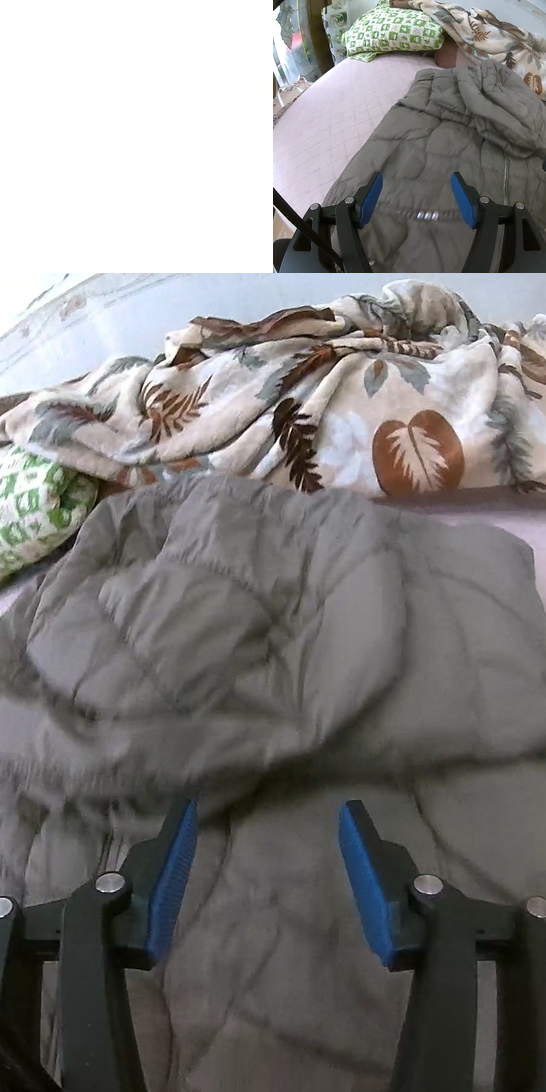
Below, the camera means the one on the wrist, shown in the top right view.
- range to the green-and-white checked pillow at column 392, row 31: 39.3 cm.
- the grey quilted puffer jacket at column 460, row 147 depth: 19.9 cm.
- the green-and-white checked pillow at column 392, row 31 ↔ pixel column 341, row 92 distance: 31.8 cm.
- nearest pick (the pale pink quilted bed cover at column 334, row 117, pixel column 486, row 40): The pale pink quilted bed cover at column 334, row 117.
- shallower of pixel column 499, row 159 and pixel column 493, row 48: Pixel column 499, row 159.
- pixel column 392, row 137 depth (from camera): 21.4 cm.
